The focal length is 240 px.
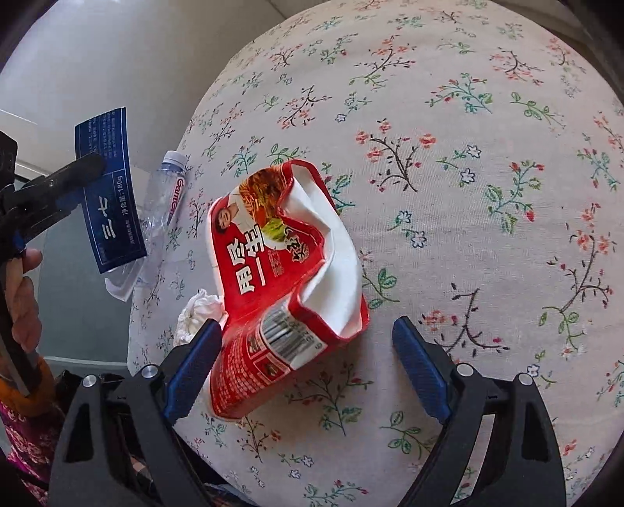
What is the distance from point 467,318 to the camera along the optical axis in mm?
94

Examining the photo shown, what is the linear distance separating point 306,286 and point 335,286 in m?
0.011

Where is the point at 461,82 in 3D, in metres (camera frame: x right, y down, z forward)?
(0.111, -0.127, 0.111)

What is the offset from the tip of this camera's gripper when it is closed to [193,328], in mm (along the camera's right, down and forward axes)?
(-70, 7, 1)

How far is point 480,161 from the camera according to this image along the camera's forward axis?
102mm

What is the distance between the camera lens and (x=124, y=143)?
11.1cm

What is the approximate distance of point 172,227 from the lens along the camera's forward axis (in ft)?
0.855

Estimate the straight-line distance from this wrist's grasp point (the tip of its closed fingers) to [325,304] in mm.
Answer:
55

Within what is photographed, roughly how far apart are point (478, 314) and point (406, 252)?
50mm

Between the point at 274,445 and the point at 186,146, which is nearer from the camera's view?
the point at 274,445

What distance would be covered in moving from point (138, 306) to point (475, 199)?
1.327ft

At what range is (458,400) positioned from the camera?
0.055 metres

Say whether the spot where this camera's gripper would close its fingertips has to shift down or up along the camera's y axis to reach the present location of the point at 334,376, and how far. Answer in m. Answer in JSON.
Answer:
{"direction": "down", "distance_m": 0.030}

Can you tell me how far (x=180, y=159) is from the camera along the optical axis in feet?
0.843

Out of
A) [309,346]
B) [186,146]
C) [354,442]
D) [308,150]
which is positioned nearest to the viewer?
[309,346]

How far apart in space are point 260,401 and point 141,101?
590 millimetres

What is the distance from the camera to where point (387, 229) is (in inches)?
4.99

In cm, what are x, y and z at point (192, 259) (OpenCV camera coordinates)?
(-11.6, 0.1, 22.3)

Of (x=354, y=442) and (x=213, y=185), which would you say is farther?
(x=213, y=185)

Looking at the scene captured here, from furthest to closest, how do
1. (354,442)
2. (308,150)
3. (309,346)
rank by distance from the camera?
(308,150) > (354,442) > (309,346)

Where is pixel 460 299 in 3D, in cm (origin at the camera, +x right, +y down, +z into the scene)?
(7.4, 2.0, 9.8)

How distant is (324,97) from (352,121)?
4.9cm

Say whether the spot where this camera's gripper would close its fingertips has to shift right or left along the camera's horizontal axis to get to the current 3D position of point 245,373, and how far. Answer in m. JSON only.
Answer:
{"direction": "left", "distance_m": 0.026}

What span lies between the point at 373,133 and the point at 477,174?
75mm

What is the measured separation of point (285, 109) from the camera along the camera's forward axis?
0.655 feet

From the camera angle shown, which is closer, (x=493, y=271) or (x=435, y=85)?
(x=493, y=271)

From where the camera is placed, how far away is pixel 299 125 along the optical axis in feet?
0.601
